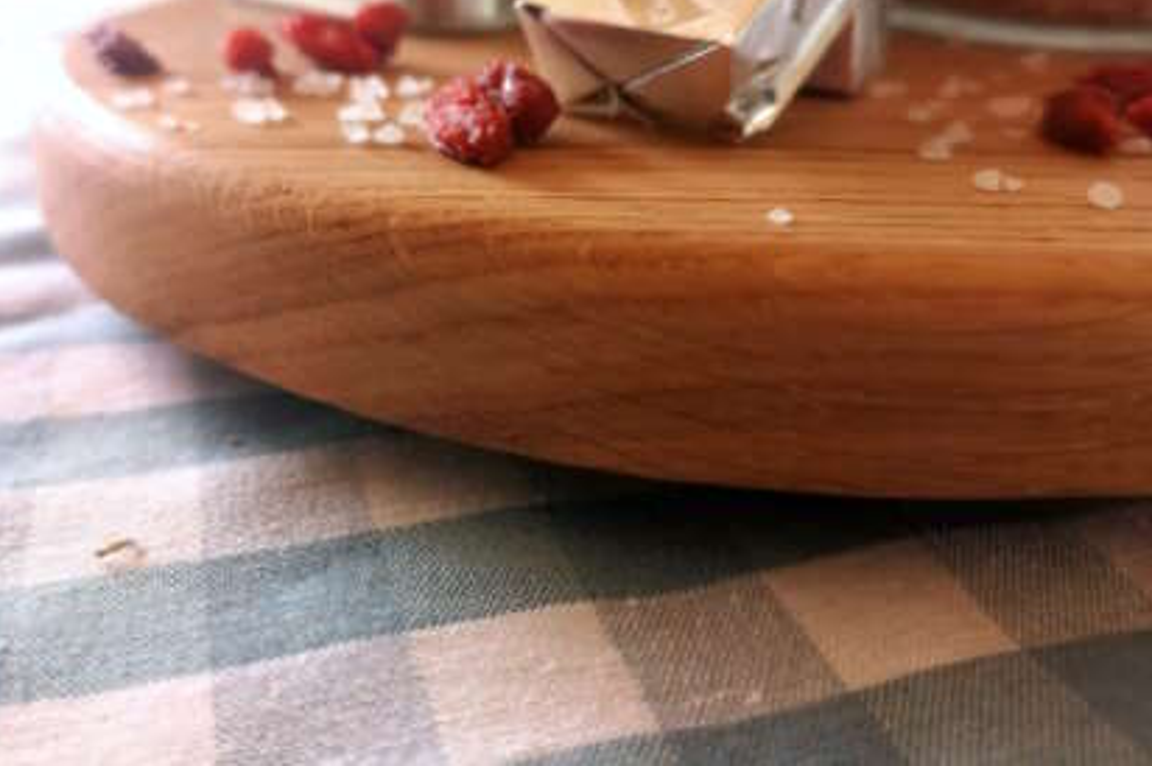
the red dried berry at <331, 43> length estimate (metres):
0.011
